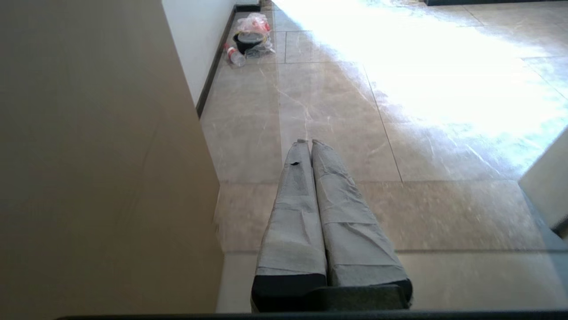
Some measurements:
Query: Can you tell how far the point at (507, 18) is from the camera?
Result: The camera is 1.84m from the point at (507, 18).
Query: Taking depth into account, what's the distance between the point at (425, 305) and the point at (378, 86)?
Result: approx 0.97m
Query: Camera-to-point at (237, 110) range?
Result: The camera is 1.27m from the point at (237, 110).
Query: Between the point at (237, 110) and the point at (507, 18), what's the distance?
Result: Around 1.86m, point to point.
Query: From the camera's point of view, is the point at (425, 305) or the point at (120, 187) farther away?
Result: Farther: the point at (425, 305)
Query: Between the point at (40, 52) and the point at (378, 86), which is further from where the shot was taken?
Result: The farther one is the point at (378, 86).
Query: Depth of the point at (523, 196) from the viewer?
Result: Roughly 0.90m.
